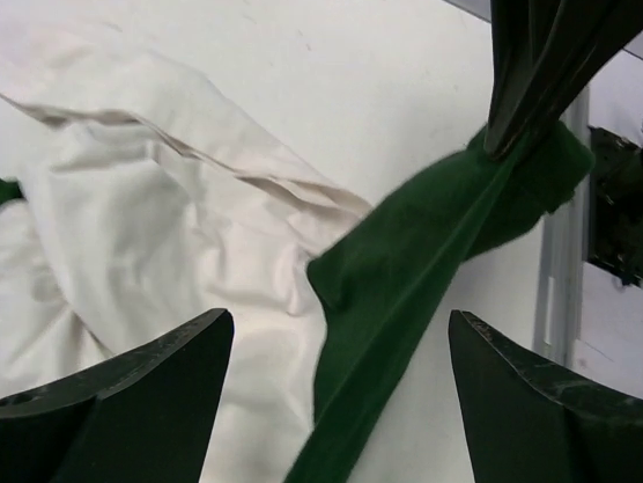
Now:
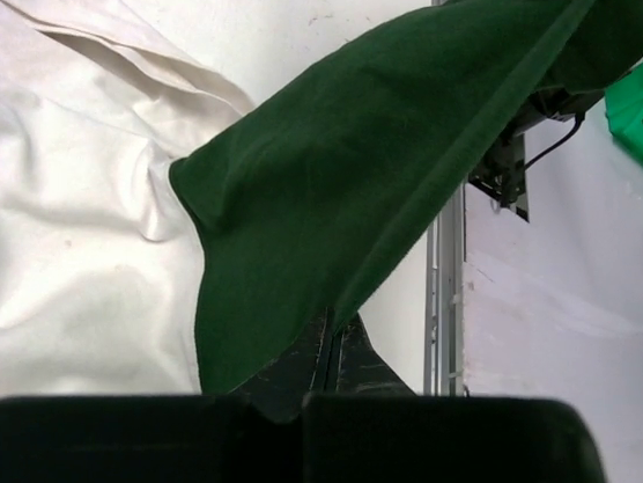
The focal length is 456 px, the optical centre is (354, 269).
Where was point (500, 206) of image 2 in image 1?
[623, 284]
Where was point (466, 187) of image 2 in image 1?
[584, 266]
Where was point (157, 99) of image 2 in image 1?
[305, 211]
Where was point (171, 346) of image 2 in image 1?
[297, 391]
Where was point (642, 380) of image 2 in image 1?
out of view
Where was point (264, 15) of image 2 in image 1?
[391, 136]
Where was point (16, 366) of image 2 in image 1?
hidden
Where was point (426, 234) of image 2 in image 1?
[533, 311]
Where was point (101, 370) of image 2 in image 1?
[251, 403]
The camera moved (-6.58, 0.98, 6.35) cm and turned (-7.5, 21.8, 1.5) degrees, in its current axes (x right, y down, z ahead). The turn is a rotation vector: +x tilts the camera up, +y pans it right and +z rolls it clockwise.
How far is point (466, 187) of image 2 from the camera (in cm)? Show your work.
Same point in image 1: (584, 266)
Lens distortion: small
Corrected for the turn = (584, 266) rotated by (7.5, -21.8, -1.5) degrees = (394, 205)
Disparity in x = 394 - 466 = -72 px
Pixels from centre = 394 - 354 = 40 px
Depth = (focal length · move right - pixels from centre · move ahead) / disparity = (456 · (-6.58) - 40 · 6.35) / (-72) = (-3000.48 - 254) / (-72) = -3254.48 / (-72) = 45.2 cm
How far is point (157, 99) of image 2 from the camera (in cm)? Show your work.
Same point in image 1: (305, 211)
Lens distortion: small
Corrected for the turn = (305, 211) rotated by (7.5, -21.8, -1.5) degrees = (105, 141)
Disparity in x = 105 - 157 = -52 px
Pixels from centre = 105 - 354 = -249 px
Depth = (focal length · move right - pixels from centre · move ahead) / disparity = (456 · (-6.58) - (-249) · 6.35) / (-52) = (-3000.48 - (-1581.15)) / (-52) = -1419.33 / (-52) = 27.3 cm
